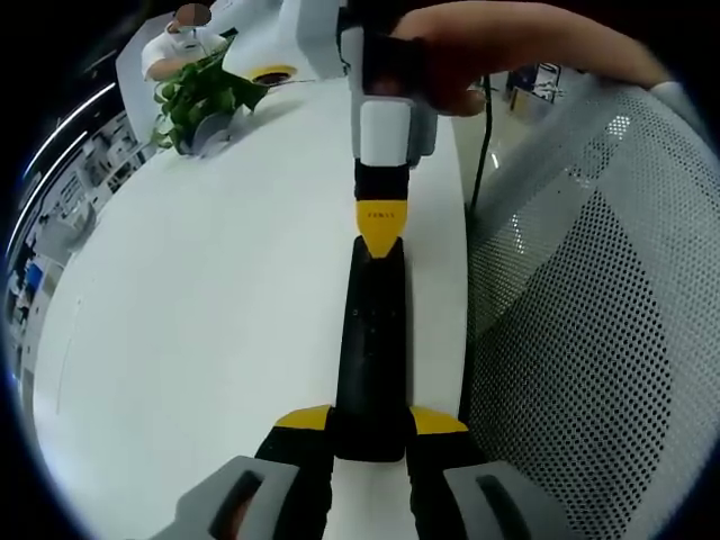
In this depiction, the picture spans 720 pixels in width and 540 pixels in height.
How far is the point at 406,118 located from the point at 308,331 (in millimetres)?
133

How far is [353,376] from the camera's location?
0.113 meters

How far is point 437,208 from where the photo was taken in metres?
0.209

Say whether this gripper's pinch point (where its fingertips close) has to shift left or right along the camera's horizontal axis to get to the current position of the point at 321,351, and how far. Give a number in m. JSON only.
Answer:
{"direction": "left", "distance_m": 0.029}

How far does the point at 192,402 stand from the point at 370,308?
0.146 meters

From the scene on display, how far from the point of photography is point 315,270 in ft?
0.575

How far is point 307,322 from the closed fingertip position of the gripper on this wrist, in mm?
57

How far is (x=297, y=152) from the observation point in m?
0.297

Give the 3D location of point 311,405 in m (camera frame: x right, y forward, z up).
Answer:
(-0.036, 0.123, -0.068)

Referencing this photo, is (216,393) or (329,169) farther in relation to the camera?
(329,169)

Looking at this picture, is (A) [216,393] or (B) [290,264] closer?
(A) [216,393]

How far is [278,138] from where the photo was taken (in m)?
0.341

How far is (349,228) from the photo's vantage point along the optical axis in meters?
0.198

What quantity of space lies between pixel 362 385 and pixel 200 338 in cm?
13.3

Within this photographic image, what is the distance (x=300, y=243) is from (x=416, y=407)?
0.153 meters

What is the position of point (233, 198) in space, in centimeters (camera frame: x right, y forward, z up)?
(-17.1, 24.1, 11.1)

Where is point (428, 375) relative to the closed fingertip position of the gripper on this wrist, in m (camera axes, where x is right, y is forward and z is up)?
(0.035, 0.006, 0.000)

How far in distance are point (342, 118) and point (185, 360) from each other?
47.2 cm

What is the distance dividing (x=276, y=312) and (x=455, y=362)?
0.123 meters

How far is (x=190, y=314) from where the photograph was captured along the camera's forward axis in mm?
157

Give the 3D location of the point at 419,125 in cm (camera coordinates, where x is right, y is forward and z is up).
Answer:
(2.2, 9.3, 7.8)

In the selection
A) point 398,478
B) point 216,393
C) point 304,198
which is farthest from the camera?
point 304,198

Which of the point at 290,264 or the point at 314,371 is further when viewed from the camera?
the point at 290,264

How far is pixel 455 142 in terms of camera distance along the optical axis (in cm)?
30.5

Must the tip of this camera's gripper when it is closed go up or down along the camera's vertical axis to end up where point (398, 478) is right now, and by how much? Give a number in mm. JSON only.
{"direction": "down", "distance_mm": 52}

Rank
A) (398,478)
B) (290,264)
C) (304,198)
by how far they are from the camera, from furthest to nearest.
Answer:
(304,198)
(290,264)
(398,478)

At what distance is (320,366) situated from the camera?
136 millimetres
